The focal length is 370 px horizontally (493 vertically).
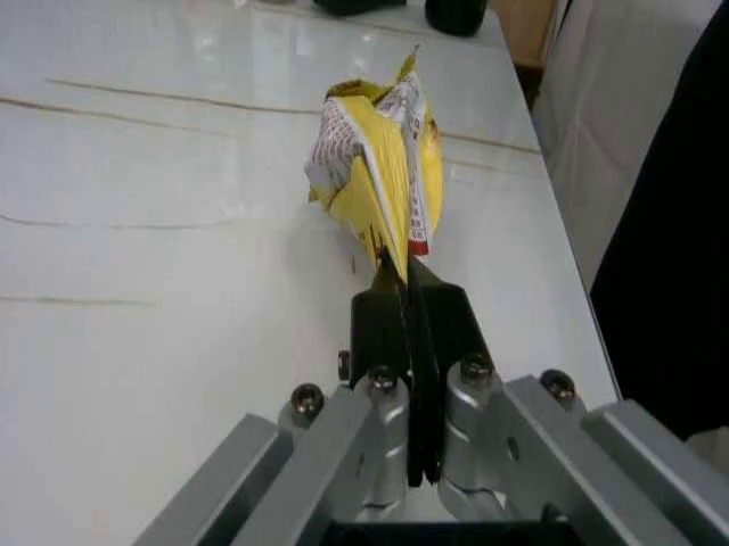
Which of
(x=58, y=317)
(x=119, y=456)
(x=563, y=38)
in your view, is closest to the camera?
(x=119, y=456)

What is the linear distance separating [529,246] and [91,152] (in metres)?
0.232

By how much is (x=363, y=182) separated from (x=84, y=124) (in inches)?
7.11

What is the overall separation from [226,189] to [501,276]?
140 millimetres

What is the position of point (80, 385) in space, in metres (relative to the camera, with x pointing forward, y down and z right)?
(0.116, 0.027, -0.089)

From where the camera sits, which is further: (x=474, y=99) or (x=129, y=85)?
(x=474, y=99)

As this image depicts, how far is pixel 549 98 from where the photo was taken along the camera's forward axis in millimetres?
1566

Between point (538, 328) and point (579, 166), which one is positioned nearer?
point (538, 328)

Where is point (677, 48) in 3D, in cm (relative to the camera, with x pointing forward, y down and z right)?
(92.1, -42.5, 79.9)

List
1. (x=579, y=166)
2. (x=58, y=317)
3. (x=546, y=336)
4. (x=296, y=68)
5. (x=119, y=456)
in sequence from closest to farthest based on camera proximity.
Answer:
(x=119, y=456), (x=58, y=317), (x=546, y=336), (x=296, y=68), (x=579, y=166)

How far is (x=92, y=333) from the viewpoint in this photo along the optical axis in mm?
128

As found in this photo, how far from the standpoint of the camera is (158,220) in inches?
6.63

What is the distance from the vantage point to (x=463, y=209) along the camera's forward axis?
20.5 cm

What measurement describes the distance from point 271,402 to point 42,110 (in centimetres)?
20.8

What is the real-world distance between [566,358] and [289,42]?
0.307 metres

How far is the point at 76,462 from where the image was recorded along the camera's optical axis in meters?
0.102

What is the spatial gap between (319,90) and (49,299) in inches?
7.95

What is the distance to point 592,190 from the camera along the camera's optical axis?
117.2cm

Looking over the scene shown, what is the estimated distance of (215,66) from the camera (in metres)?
0.284

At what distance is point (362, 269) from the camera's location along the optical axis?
0.543ft

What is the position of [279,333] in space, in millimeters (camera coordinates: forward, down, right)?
(138, 17, -30)

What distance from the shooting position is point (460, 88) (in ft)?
1.060

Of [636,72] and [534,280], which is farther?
[636,72]
